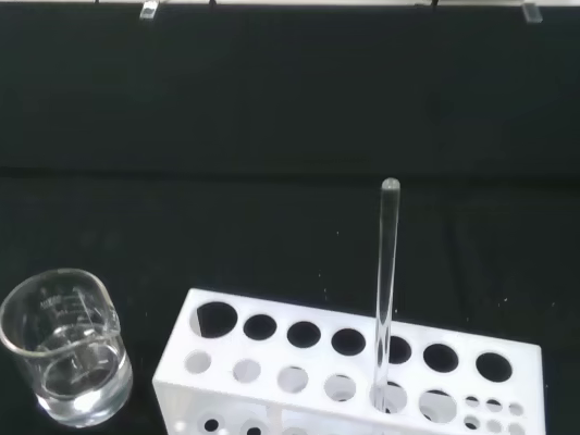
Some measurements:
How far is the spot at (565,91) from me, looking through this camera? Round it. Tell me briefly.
Close to 29 inches.
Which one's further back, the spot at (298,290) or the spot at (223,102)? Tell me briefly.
It's the spot at (223,102).
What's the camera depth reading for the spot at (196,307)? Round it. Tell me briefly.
17 inches from the camera.
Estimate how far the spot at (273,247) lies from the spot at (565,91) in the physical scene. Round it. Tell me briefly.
About 15 inches, straight-line.
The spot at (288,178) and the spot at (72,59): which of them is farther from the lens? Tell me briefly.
Farther: the spot at (72,59)
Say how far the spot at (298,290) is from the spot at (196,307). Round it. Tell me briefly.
Around 5 inches.
